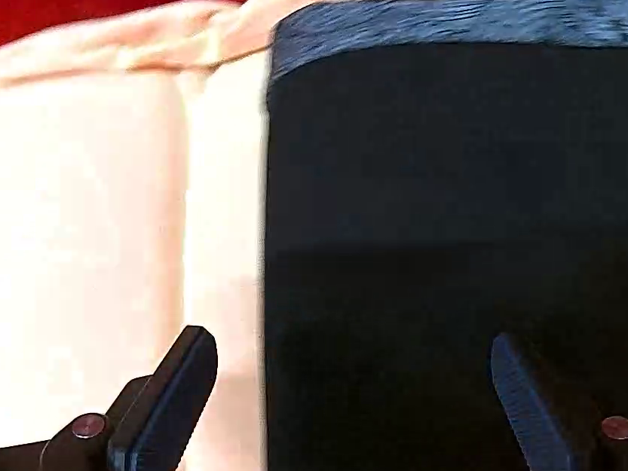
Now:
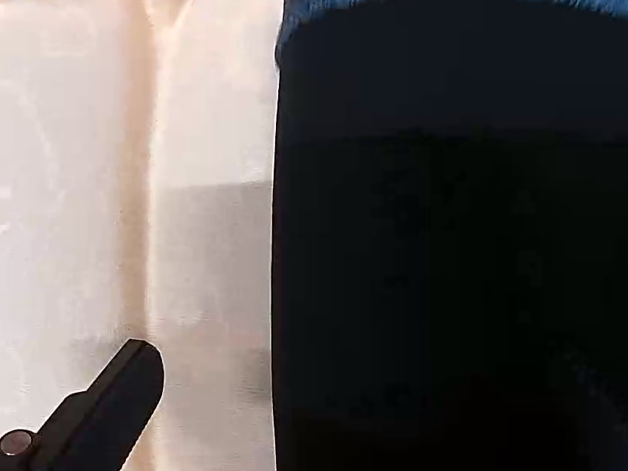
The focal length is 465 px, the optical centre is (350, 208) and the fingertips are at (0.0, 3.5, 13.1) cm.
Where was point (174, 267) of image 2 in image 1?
[205, 284]
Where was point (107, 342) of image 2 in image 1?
[153, 345]
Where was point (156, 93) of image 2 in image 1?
[189, 150]
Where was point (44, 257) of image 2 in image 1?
[102, 280]
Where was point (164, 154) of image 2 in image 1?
[196, 196]
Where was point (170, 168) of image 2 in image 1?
[201, 206]
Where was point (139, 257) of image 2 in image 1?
[177, 279]
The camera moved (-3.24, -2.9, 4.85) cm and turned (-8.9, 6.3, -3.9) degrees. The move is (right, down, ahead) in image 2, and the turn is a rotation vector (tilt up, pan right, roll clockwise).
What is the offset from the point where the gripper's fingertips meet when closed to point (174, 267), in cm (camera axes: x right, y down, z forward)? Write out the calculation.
Match in image 1: (205, 284)
Lens distortion: small
Without the rotation = (205, 284) rotated by (8.9, -6.3, 3.9) degrees = (146, 201)
Shift in y = 201 - 267 = -66 px
Pixels from centre = 201 - 208 = -7 px
Depth = (focal length * move down - pixels from centre * move ahead) / shift = (465 * (-2.9) - (-7) * 4.85) / (-66) = (-1348.5 - (-33.95)) / (-66) = -1314.55 / (-66) = 19.9 cm
Right of the camera ≈ -8.0 cm
Down from the camera ≈ 2.7 cm
Offset = (right, down, depth) - fingertips = (-8.0, 2.7, 19.9) - (0.0, 3.5, 13.1) = (-8.0, -0.8, 6.8) cm
Between the fingers? no
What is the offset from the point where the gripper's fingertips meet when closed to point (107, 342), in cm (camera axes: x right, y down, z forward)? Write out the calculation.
Match in image 1: (153, 345)
Lens distortion: large, but it mostly cancels out here
Without the rotation = (153, 345) rotated by (8.9, -6.3, 3.9) degrees = (90, 259)
Shift in y = 259 - 342 = -83 px
Pixels from centre = 259 - 208 = 51 px
Depth = (focal length * move down - pixels from centre * move ahead) / shift = (465 * (-2.9) - 51 * 4.85) / (-83) = (-1348.5 - 247.35) / (-83) = -1595.85 / (-83) = 19.2 cm
Right of the camera ≈ -11.5 cm
Down from the camera ≈ 6.4 cm
Offset = (right, down, depth) - fingertips = (-11.5, 6.4, 19.2) - (0.0, 3.5, 13.1) = (-11.5, 2.9, 6.1) cm
Between the fingers? no
